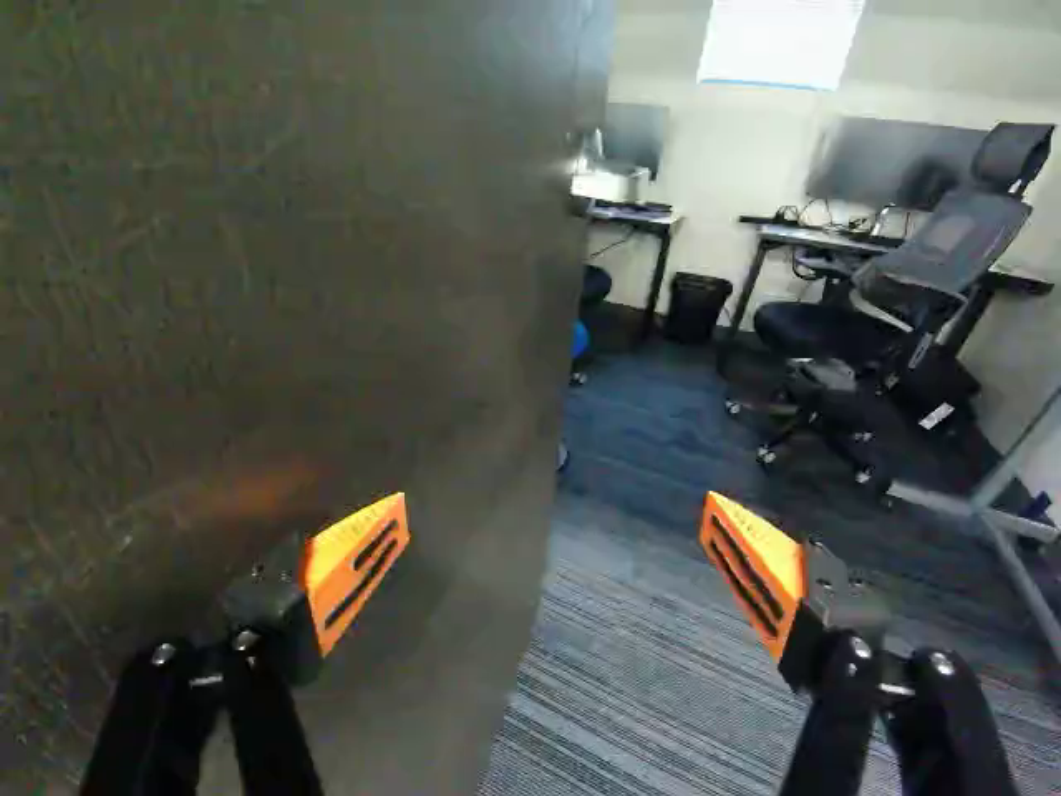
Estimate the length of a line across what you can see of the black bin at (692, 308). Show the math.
Real span ~ 31.9 cm
Opposite edges: (671, 305), (720, 314)
Apparent span = sqrt((720 - 671)**2 + (314 - 305)**2) = 50 px
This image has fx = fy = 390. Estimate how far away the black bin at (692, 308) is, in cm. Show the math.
Distance from the camera = focal length * real span / apparent span = 390 * 31.9 / 50 = 248.8 cm
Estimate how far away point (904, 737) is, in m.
0.098
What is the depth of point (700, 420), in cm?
188.7
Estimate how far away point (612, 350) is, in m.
2.478
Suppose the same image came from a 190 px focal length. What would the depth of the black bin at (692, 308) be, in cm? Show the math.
Distance from the camera = focal length * real span / apparent span = 190 * 31.9 / 50 = 121.2 cm
